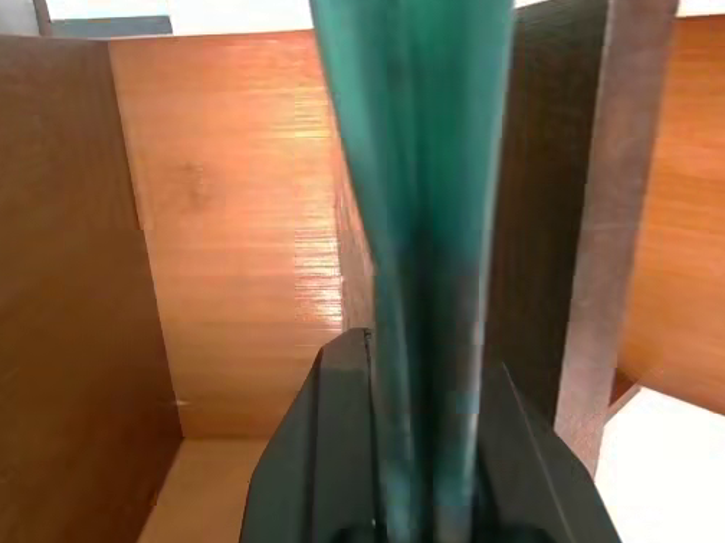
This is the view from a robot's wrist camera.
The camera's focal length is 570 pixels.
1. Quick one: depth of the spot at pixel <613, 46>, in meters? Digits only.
0.072
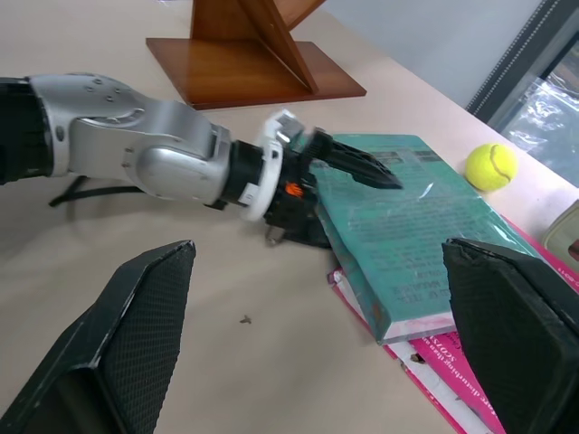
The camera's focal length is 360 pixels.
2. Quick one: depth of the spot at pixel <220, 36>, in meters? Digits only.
0.529
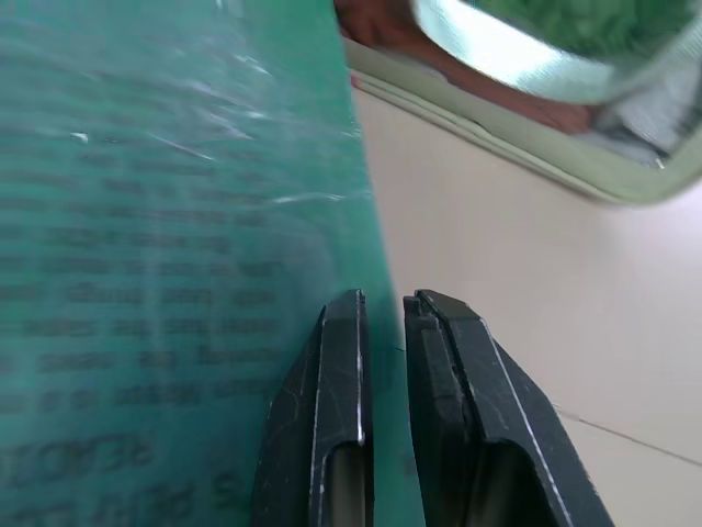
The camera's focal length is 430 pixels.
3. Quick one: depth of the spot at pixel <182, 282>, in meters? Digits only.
0.093
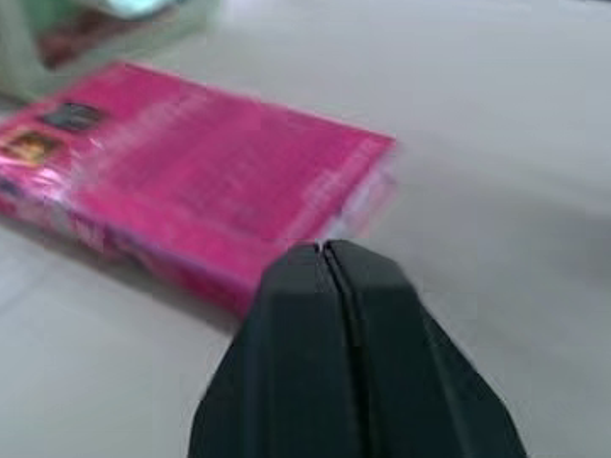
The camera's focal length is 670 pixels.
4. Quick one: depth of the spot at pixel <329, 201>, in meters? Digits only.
0.353
